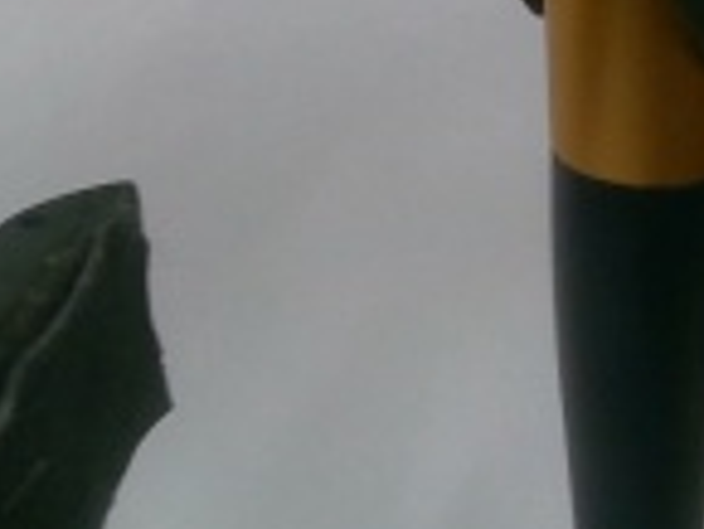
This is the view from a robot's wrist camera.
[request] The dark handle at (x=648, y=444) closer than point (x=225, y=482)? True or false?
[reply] True
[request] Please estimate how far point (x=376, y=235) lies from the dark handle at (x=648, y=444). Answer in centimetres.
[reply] 16.4 centimetres
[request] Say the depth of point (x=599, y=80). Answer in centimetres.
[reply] 8.0 centimetres
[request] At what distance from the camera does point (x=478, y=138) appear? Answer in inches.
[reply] 11.5 inches
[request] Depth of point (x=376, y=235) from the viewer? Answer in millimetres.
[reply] 260 millimetres
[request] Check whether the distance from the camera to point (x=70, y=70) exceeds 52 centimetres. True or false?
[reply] False
